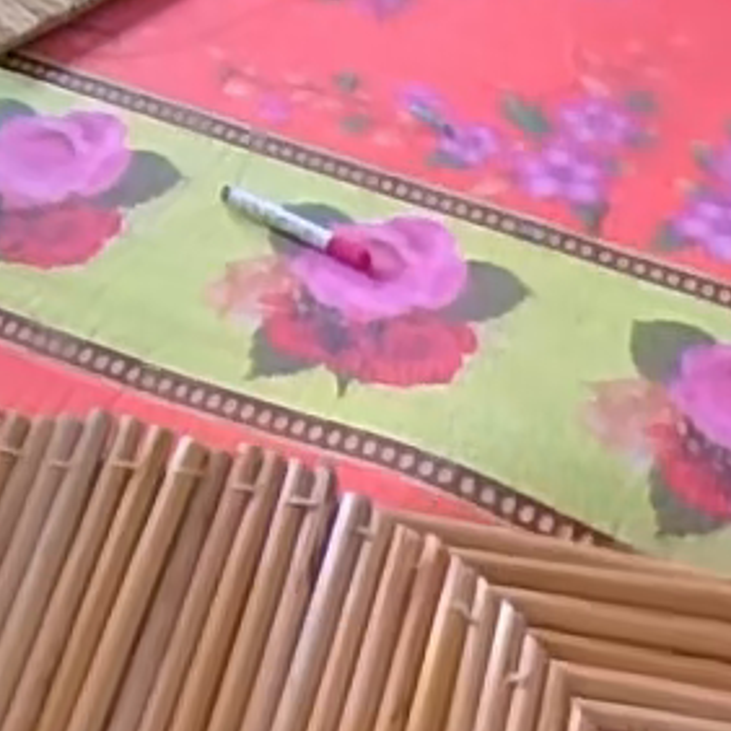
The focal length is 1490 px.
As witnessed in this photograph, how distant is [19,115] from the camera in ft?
3.20

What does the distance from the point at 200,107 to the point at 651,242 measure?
0.31m

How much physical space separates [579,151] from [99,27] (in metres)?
0.35

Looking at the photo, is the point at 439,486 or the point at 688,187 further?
the point at 688,187

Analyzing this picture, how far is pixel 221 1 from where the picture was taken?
1059 mm

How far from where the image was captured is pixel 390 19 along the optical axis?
3.455 ft

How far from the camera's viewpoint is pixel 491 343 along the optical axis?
83.6cm

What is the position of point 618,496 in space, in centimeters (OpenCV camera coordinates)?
(12.7, 6.5, 76.7)

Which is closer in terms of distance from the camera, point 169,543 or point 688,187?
point 169,543

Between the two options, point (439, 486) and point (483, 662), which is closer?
point (483, 662)

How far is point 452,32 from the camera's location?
3.457ft

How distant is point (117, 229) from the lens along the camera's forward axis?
2.925ft

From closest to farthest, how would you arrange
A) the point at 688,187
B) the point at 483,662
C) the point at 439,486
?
the point at 483,662, the point at 439,486, the point at 688,187

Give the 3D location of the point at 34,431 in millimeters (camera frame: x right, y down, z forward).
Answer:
(-84, 17, 377)

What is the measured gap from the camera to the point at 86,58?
40.07 inches

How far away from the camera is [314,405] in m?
0.79

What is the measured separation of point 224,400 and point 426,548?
446 mm

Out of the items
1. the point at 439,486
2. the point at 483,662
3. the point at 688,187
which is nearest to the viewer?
the point at 483,662

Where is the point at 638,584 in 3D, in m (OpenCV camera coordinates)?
(0.065, 0.052, 0.368)

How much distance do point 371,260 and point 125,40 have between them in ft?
0.91

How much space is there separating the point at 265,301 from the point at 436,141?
190 millimetres

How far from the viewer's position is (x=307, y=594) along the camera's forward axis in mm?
358

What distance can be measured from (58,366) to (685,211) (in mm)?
403
